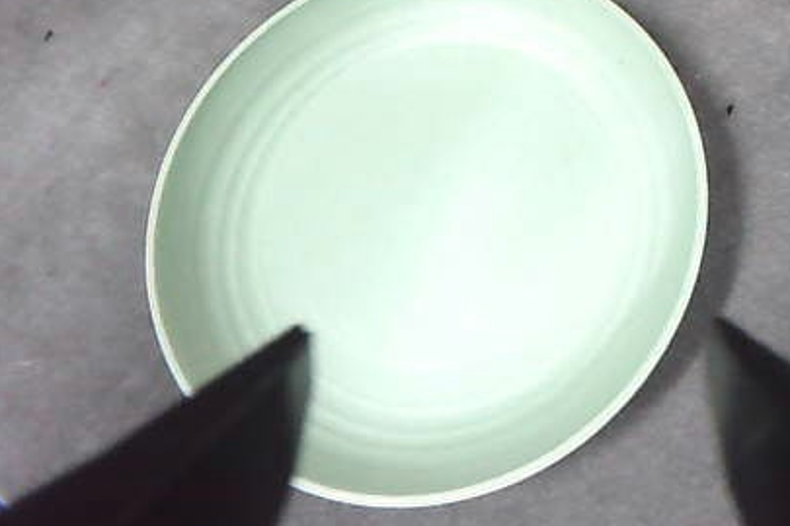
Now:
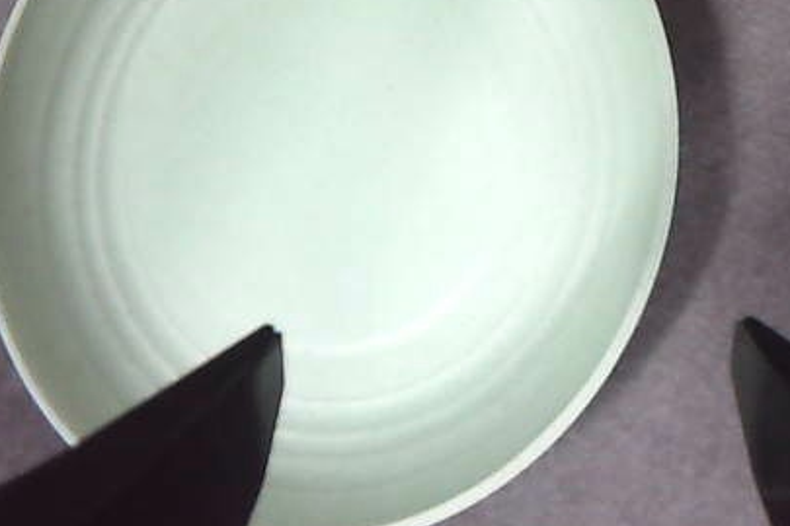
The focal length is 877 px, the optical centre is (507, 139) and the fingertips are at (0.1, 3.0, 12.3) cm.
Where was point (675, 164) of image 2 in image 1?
[702, 238]
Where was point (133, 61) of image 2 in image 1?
[283, 134]
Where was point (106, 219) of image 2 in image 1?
[241, 250]
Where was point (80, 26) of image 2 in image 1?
[251, 102]
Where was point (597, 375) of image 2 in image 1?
[623, 394]
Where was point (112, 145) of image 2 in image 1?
[255, 195]
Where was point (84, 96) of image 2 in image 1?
[241, 155]
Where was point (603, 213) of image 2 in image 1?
[642, 273]
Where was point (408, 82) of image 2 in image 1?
[497, 170]
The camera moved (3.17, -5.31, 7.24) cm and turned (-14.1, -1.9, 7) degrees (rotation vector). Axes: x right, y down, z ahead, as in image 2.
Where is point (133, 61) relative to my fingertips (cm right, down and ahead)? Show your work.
Match in image 1: (283, 134)
Lens distortion: small
Corrected for the turn = (283, 134) rotated by (14.1, 1.9, -7) degrees = (296, -58)
Shift in x = 296 − 133 = 163 px
Pixels from centre = 296 − 507 = -211 px
Depth = (focal length × move right − pixels from centre × move ahead) ÷ shift = (877 × 3.17 − (-211) × 7.24) ÷ 163 = (2780.09 − (-1527.64)) ÷ 163 = 4307.73 ÷ 163 = 26.4 cm
Right of the camera = (x − centre x) × depth ÷ focal length = (133 − 507) × 26.4 ÷ 877 = -11.3 cm
Down from the camera = (y − centre y) × depth ÷ focal length = (61 − 139) × 26.4 ÷ 877 = -2.3 cm
From the fingertips = (right, down, depth) − fingertips = (-11.3, -2.3, 26.4) − (0.1, 3.0, 12.3) = (-11.4, -5.3, 14.1) cm
Would closing now pinch that exact spot? no
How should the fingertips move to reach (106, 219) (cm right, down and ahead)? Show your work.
Match in image 1: (241, 250)
Lens distortion: small
Corrected for the turn = (241, 250) rotated by (14.1, 1.9, -7) degrees = (276, 63)
Shift in x = 276 − 106 = 170 px
Pixels from centre = 276 − 507 = -231 px
Depth = (focal length × move right − pixels from centre × move ahead) ÷ shift = (877 × 3.17 − (-231) × 7.24) ÷ 170 = (2780.09 − (-1672.44)) ÷ 170 = 4452.53 ÷ 170 = 26.2 cm
Right of the camera = (x − centre x) × depth ÷ focal length = (106 − 507) × 26.2 ÷ 877 = -12.0 cm
Down from the camera = (y − centre y) × depth ÷ focal length = (219 − 139) × 26.2 ÷ 877 = 2.4 cm
From the fingertips = (right, down, depth) − fingertips = (-12.0, 2.4, 26.2) − (0.1, 3.0, 12.3) = (-12.1, -0.6, 13.9) cm
Would closing now pinch that exact spot? no
